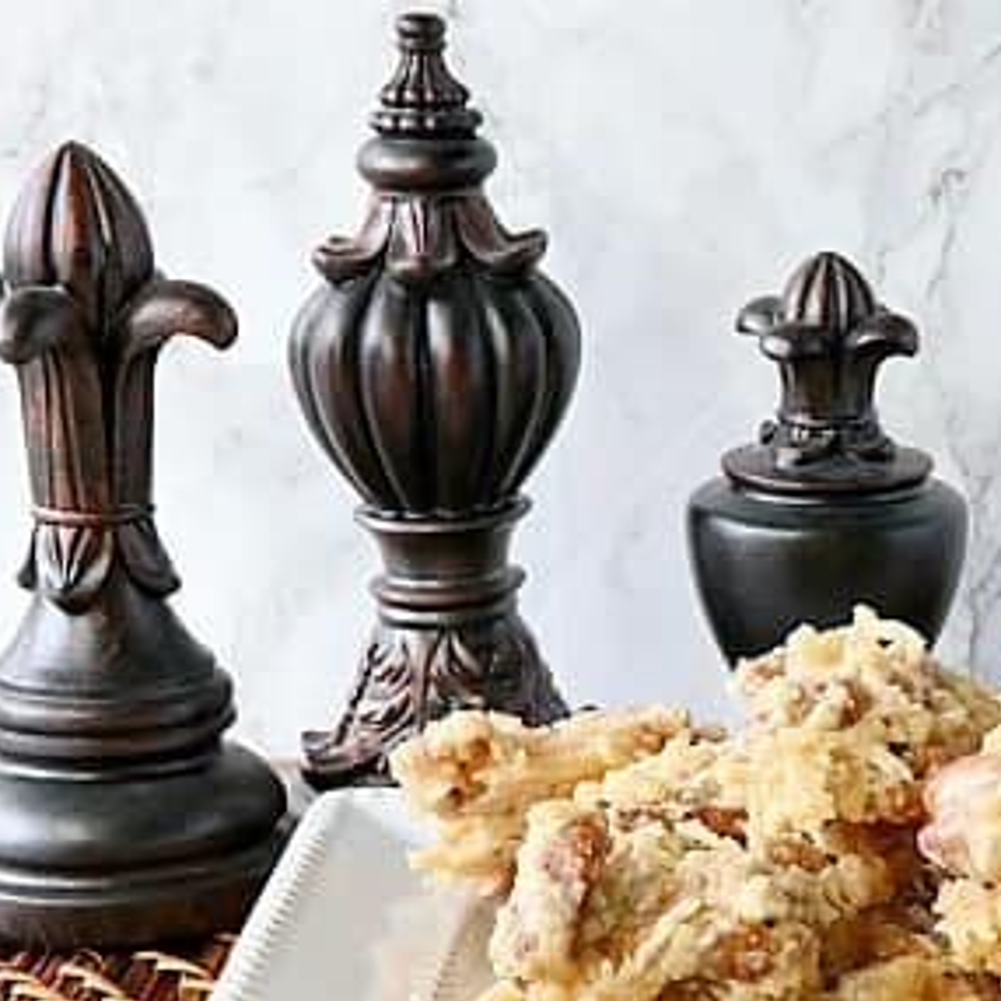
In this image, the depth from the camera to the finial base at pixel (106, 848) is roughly 0.920 metres.
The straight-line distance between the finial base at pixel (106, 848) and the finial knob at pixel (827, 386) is 0.192 metres.
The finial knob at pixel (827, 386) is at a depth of 1.028 metres.
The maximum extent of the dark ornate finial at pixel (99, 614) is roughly 0.147 metres.
